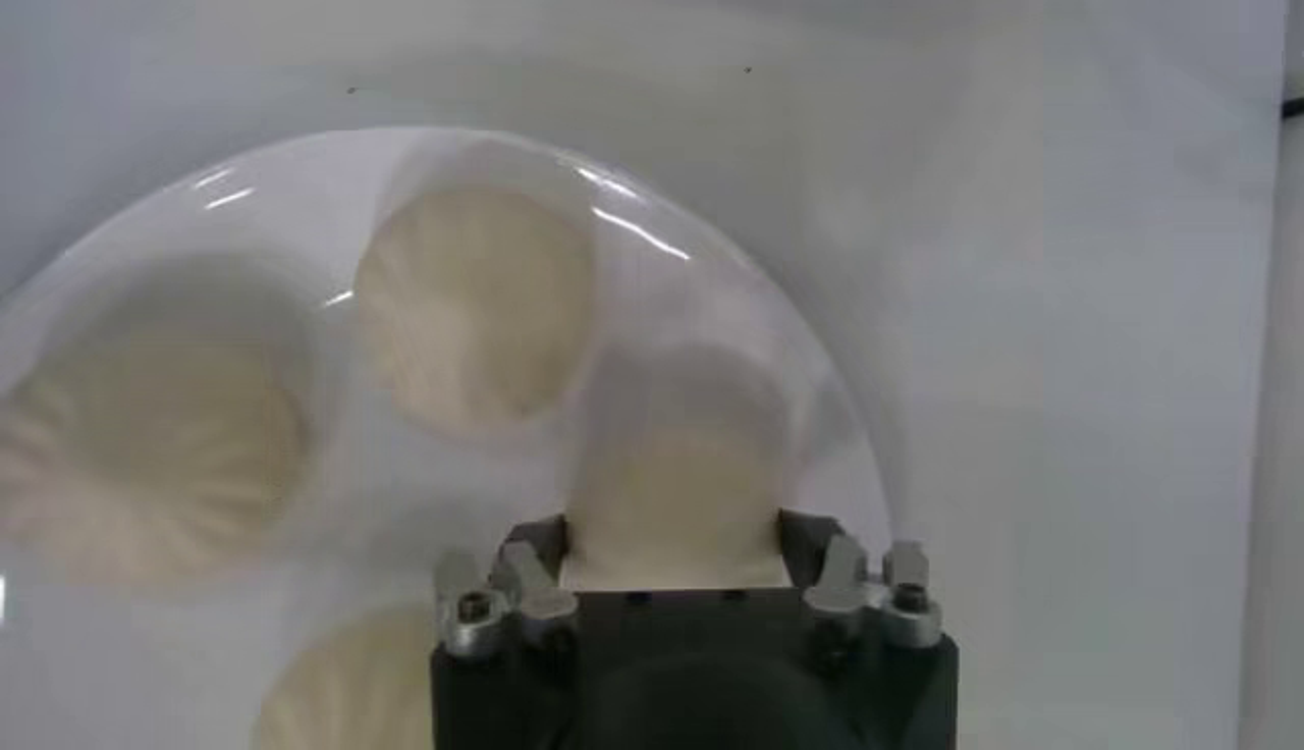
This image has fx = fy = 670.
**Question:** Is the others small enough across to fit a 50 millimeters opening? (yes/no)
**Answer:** No

